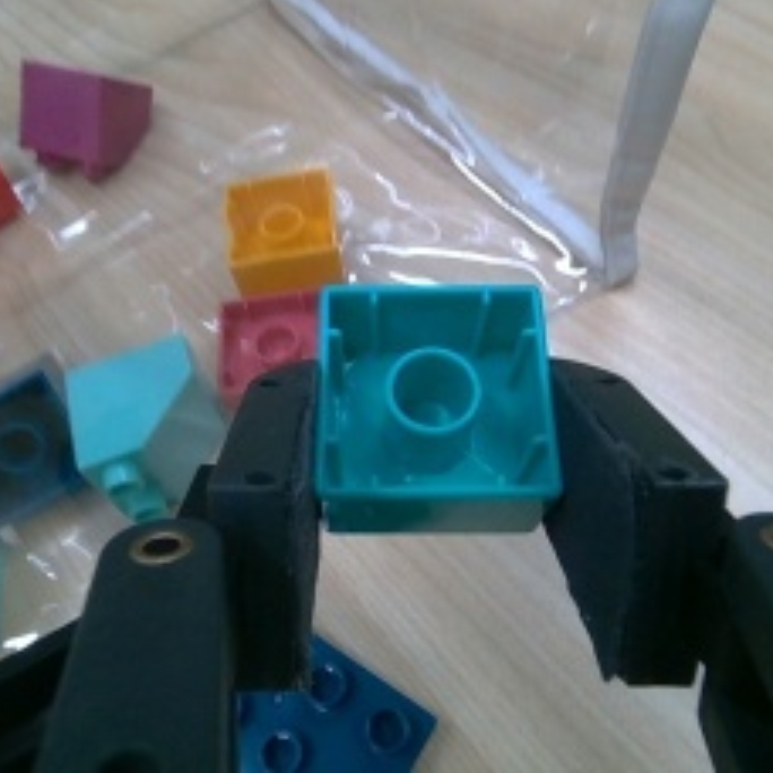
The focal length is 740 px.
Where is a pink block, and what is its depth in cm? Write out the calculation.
Location: (83, 106)
Opposite edges: (71, 163), (89, 77)
Span in pixels = sqrt((89 - 71)**2 + (163 - 77)**2) = 88 px
True span ~ 2.9 cm
Distance = focal length * true span / span in pixels = 740 * 2.9 / 88 = 24.4 cm
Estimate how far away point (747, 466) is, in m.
0.19
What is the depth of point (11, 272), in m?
0.24
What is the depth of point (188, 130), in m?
0.27
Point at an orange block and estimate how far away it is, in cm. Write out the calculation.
Location: (276, 205)
Opposite edges: (233, 241), (333, 226)
Span in pixels = sqrt((333 - 233)**2 + (241 - 226)**2) = 101 px
True span ~ 3.0 cm
Distance = focal length * true span / span in pixels = 740 * 3.0 / 101 = 22.0 cm
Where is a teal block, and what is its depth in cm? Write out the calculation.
Location: (435, 449)
Opposite edges: (439, 289), (439, 530)
Span in pixels = 530 - 289 = 241 px
True span ~ 3.3 cm
Distance = focal length * true span / span in pixels = 740 * 3.3 / 241 = 10.1 cm
